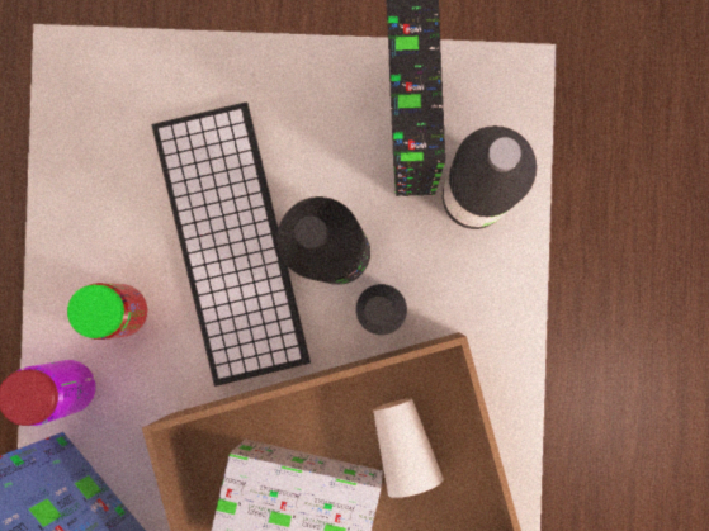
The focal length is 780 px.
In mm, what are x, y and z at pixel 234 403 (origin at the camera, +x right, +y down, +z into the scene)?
(-142, 164, 929)

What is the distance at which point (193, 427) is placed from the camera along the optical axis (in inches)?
41.27

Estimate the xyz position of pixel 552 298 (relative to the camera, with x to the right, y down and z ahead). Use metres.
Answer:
(0.440, 0.073, 1.700)

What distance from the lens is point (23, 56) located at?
1.797 meters

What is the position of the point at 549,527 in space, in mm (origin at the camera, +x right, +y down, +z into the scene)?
(433, 583, 1677)

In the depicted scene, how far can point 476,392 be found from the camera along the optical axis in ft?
2.990

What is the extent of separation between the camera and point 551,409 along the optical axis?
168.9 cm

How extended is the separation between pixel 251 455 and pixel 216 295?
21.7 cm

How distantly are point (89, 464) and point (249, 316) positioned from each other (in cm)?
29.2

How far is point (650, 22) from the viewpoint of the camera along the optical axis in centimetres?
171.4

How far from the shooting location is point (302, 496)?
0.939m

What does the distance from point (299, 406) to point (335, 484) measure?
5.46 inches

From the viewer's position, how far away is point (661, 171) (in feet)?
5.568

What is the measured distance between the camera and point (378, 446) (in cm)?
103.2

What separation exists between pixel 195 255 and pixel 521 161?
0.475 meters

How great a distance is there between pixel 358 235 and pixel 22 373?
1.458 feet

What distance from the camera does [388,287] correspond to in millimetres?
899

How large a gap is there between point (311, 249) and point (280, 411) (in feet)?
1.180
